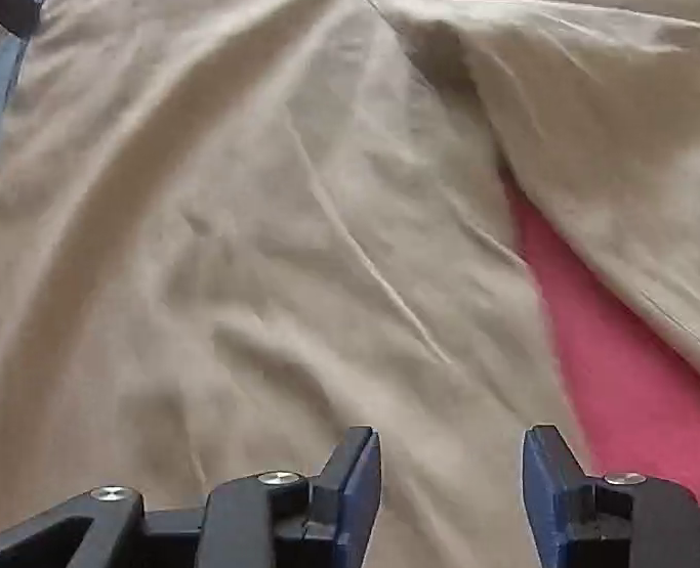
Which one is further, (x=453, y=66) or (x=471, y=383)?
(x=453, y=66)

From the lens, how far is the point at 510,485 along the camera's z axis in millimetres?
247

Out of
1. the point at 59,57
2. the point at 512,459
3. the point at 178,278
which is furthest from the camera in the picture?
the point at 59,57

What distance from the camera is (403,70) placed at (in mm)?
402

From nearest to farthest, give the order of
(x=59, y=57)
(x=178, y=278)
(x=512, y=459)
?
(x=512, y=459)
(x=178, y=278)
(x=59, y=57)

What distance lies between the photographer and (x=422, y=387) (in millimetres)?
277

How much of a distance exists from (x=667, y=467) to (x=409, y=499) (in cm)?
9.1

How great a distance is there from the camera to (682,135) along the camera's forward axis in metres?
0.34

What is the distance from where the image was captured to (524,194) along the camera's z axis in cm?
34.1

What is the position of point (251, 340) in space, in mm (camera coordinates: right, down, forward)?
(-39, 22, 299)

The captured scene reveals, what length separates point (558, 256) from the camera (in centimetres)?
31.5

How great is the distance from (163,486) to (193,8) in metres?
0.33

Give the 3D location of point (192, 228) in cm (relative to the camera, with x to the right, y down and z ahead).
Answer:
(-7.3, -2.5, 34.6)

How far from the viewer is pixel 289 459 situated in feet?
0.86

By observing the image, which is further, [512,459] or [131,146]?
[131,146]

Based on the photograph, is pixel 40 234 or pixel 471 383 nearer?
pixel 471 383

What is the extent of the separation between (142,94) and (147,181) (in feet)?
0.24

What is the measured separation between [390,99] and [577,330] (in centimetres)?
16.7

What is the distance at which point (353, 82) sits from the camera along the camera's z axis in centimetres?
40.4

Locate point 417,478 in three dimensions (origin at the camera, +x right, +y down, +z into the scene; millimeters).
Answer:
(22, 66, 252)

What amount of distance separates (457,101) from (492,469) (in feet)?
0.67

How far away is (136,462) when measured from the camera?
0.887ft

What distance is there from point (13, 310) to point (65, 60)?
197 mm
